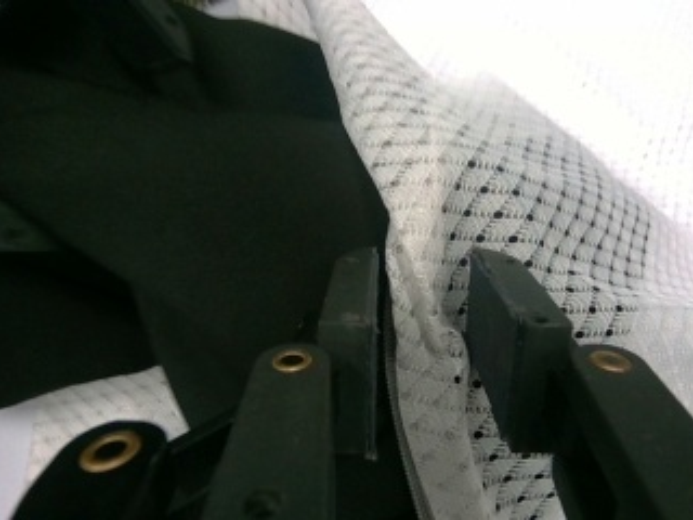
Which one is farther, camera-wise: the black cloth at column 141, row 196 or the surface at column 349, row 371? black cloth at column 141, row 196
i need the depth for the surface at column 419, row 31
(Unit: metres) 0.25
Which one is closer up, the surface at column 568, row 102 or the surface at column 234, row 219? surface at column 234, row 219
The surface at column 302, row 178: more than 0.06 m from the lens or not? yes
Is distance camera to the surface at column 295, row 310 smaller than 0.3 m? yes
How far is the surface at column 245, row 321 from where the picture was taken? (Unit: metres) 0.13
how far the black cloth at column 141, row 196 from the surface at column 295, row 310
(Unit: metres) 0.05
